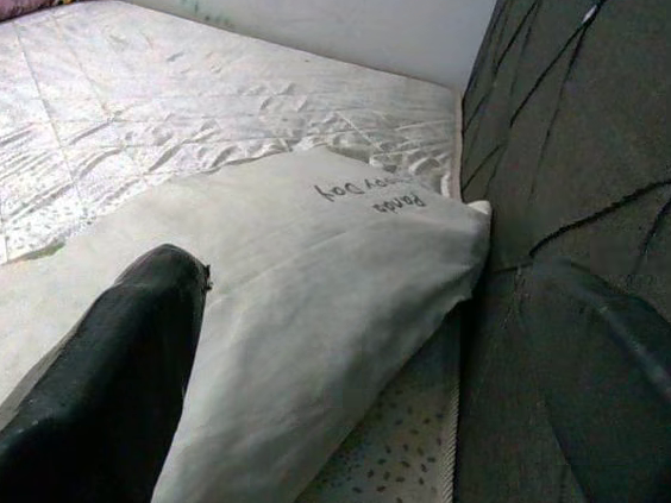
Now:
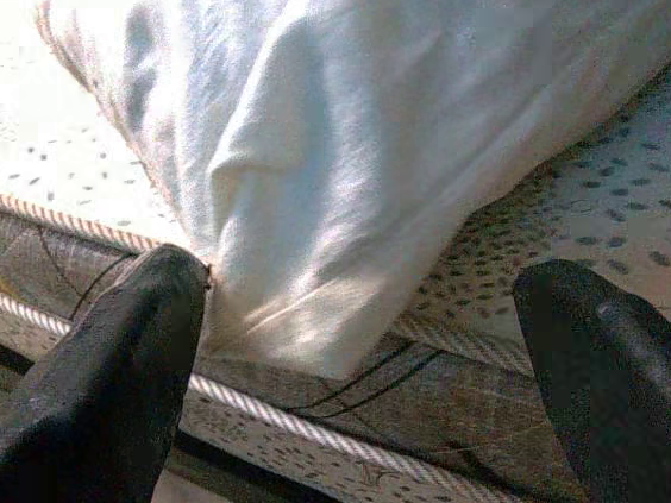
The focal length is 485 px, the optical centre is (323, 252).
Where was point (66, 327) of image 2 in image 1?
out of view
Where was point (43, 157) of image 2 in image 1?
out of view
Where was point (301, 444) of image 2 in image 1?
out of view
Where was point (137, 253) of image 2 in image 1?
out of view
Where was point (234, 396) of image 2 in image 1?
out of view
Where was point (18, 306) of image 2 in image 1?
out of view
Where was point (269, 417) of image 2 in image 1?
out of view
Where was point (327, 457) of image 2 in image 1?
out of view
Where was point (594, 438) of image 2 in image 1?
on the gripper
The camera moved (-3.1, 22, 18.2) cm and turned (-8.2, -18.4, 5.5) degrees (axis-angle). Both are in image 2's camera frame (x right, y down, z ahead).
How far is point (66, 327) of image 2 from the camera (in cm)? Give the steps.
Same point in image 1: out of view, so can't triangulate
Estimated depth: about 27.8 cm
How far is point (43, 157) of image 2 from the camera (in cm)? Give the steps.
Same point in image 1: out of view, so can't triangulate
Estimated depth: about 29.2 cm
